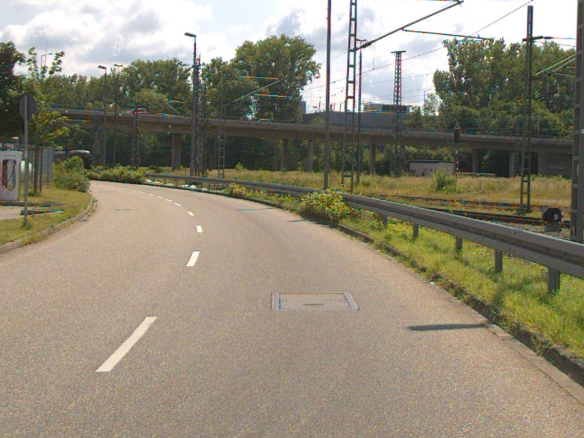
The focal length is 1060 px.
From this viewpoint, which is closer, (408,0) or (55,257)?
(55,257)

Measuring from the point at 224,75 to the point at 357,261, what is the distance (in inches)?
1947

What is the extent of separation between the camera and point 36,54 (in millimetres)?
45697

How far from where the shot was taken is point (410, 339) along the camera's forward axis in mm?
9788

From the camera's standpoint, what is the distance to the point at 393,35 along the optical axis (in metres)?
35.6

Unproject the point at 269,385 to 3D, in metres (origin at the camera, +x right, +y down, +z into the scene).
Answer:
(-0.16, 1.14, 7.76)

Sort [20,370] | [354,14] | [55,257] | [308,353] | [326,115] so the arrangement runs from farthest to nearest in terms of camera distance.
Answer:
[326,115] → [354,14] → [55,257] → [308,353] → [20,370]

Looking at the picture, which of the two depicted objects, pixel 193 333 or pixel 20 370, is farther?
pixel 193 333

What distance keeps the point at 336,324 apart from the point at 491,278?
2664 millimetres

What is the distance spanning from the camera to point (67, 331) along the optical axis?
34.6 ft

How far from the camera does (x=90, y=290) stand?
1396 centimetres

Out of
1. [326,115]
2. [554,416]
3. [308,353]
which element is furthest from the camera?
[326,115]

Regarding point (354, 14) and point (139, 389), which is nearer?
point (139, 389)

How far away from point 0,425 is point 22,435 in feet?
1.46

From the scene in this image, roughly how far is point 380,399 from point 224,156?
6003 cm

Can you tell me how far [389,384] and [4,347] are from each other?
12.0 feet

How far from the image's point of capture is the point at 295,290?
13.8 meters

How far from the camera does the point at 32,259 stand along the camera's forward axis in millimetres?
18992

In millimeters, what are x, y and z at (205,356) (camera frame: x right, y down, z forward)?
(-707, 1077, 8887)

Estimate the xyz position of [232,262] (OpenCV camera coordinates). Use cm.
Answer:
(-101, 70, 1817)

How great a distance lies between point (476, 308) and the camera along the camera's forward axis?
1191 centimetres

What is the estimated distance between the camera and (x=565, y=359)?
840cm

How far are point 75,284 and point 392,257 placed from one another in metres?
6.26
